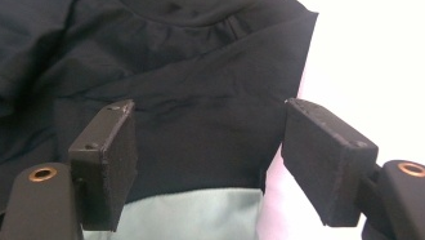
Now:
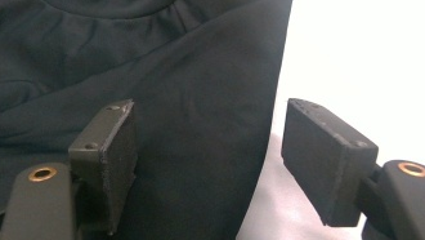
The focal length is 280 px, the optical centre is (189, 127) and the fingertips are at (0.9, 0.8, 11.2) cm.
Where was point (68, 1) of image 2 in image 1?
[150, 12]
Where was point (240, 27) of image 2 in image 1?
[275, 38]
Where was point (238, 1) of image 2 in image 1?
[276, 20]
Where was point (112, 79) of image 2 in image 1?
[182, 68]
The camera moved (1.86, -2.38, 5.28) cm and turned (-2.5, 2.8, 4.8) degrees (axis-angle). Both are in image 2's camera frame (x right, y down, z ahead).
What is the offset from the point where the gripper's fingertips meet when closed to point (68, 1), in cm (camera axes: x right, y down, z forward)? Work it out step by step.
Same point in image 1: (150, 12)
Lens distortion: small
Without the rotation = (150, 12) rotated by (2.5, -2.8, -4.8) degrees = (125, 1)
Disparity in x = 125 - 68 = 57 px
Pixels from centre = 125 - 189 = -64 px
Depth = (focal length * move right - pixels from centre * move ahead) / disparity = (280 * 1.86 - (-64) * 5.28) / 57 = (520.8 - (-337.92)) / 57 = 858.72 / 57 = 15.1 cm
Right of the camera = (x - centre x) * depth / focal length = (68 - 189) * 15.1 / 280 = -6.5 cm
Down from the camera = (y - centre y) * depth / focal length = (1 - 127) * 15.1 / 280 = -6.8 cm
Offset = (right, down, depth) - fingertips = (-6.5, -6.8, 15.1) - (0.9, 0.8, 11.2) = (-7.4, -7.6, 3.9) cm
Between the fingers? no
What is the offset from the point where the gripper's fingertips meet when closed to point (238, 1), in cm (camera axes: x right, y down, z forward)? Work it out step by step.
Same point in image 1: (276, 20)
Lens distortion: small
Without the rotation = (276, 20) rotated by (2.5, -2.8, -4.8) degrees = (253, 1)
Disparity in x = 253 - 238 = 15 px
Pixels from centre = 253 - 189 = 64 px
Depth = (focal length * move right - pixels from centre * move ahead) / disparity = (280 * 1.86 - 64 * 5.28) / 15 = (520.8 - 337.92) / 15 = 182.88 / 15 = 12.2 cm
Right of the camera = (x - centre x) * depth / focal length = (238 - 189) * 12.2 / 280 = 2.1 cm
Down from the camera = (y - centre y) * depth / focal length = (1 - 127) * 12.2 / 280 = -5.5 cm
Offset = (right, down, depth) - fingertips = (2.1, -5.5, 12.2) - (0.9, 0.8, 11.2) = (1.2, -6.3, 1.0) cm
Between the fingers? no
